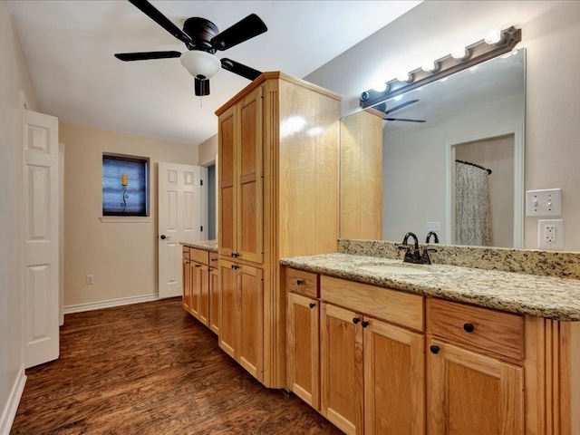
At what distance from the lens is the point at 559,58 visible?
1241 mm

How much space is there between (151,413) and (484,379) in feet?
5.80

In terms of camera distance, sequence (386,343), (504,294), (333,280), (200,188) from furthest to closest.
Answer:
(200,188) > (333,280) > (386,343) > (504,294)

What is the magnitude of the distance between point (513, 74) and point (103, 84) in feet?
10.5

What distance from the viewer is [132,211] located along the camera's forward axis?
4.20 meters

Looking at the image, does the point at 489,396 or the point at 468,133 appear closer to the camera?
the point at 489,396

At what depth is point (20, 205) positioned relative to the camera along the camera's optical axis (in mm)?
2031

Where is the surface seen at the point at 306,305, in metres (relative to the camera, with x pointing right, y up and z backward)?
(0.10, -0.51, -1.63)

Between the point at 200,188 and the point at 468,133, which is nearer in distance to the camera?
the point at 468,133

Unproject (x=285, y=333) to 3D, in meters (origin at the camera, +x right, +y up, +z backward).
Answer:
(-0.03, -0.73, -1.80)

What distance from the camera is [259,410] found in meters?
1.70

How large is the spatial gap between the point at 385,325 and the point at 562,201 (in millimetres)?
944

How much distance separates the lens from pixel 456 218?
1596 millimetres

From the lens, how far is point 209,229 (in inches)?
187

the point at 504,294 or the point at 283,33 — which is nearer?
the point at 504,294

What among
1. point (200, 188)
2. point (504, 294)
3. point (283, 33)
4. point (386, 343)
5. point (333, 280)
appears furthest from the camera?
point (200, 188)

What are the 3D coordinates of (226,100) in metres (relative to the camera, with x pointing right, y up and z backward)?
(-0.70, 1.28, -3.09)

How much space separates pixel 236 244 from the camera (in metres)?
2.10

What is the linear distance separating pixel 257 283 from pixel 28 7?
2222 millimetres

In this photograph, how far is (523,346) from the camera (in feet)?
2.81

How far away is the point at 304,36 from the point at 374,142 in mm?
901

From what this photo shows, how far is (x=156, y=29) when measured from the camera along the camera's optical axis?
6.36 feet

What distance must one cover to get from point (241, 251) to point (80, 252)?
290cm
